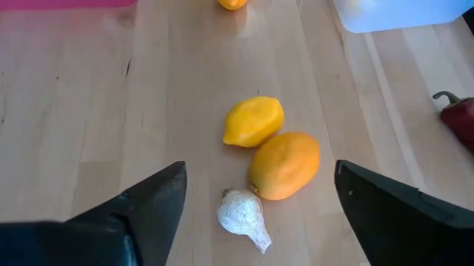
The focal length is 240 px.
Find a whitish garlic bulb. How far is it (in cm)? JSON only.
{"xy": [241, 210], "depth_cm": 21.0}
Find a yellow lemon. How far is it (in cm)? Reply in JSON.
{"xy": [255, 117], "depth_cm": 23.8}
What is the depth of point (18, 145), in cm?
26.8
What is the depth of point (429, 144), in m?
0.276
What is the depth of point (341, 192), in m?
0.100
